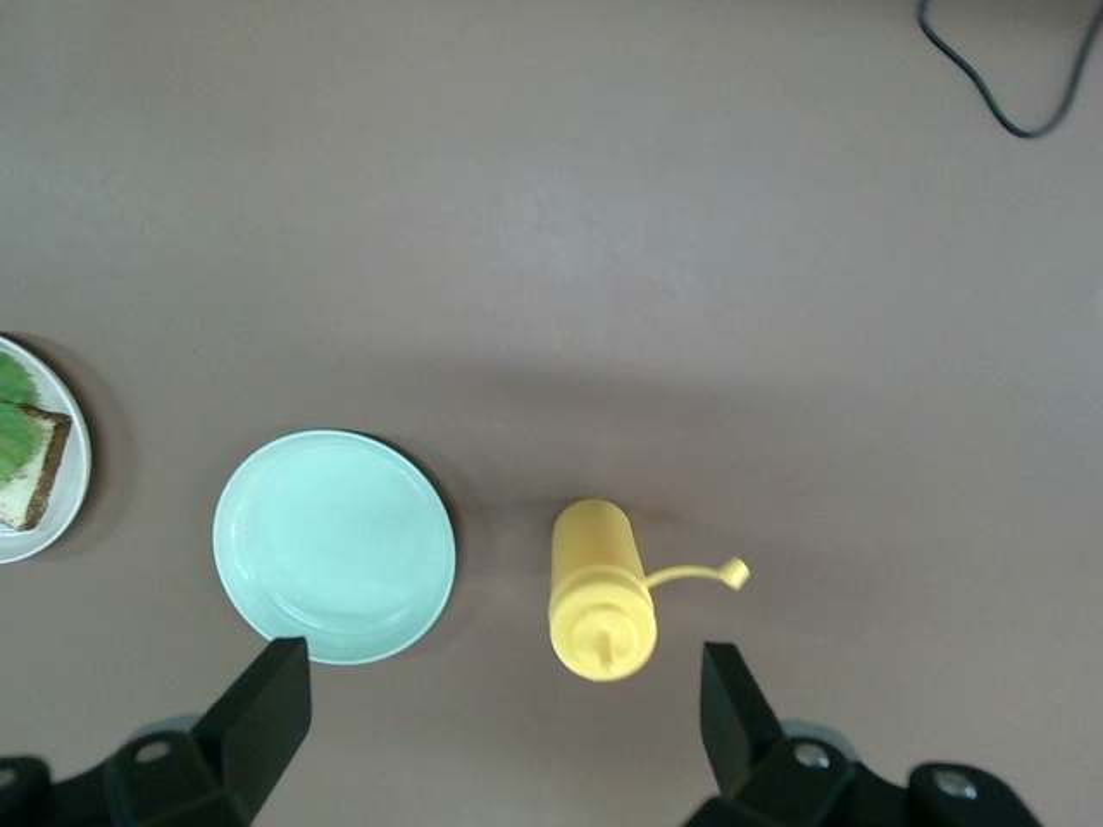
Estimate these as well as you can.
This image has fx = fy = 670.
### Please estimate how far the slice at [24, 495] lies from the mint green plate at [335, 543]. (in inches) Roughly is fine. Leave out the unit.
10

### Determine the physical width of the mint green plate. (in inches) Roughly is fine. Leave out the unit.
8

